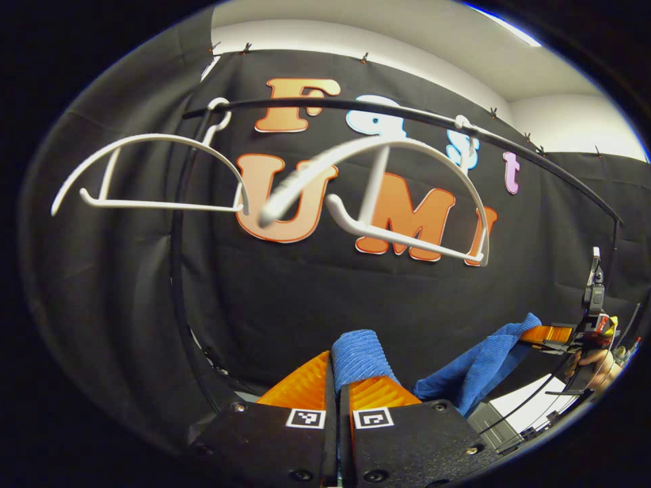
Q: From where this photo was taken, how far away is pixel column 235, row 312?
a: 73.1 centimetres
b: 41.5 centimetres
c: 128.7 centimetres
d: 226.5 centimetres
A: a
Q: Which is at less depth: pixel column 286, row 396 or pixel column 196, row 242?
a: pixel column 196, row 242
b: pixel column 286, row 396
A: b
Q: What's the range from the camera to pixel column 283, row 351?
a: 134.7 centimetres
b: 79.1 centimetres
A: b
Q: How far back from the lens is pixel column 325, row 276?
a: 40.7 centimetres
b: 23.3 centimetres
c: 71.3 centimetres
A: c
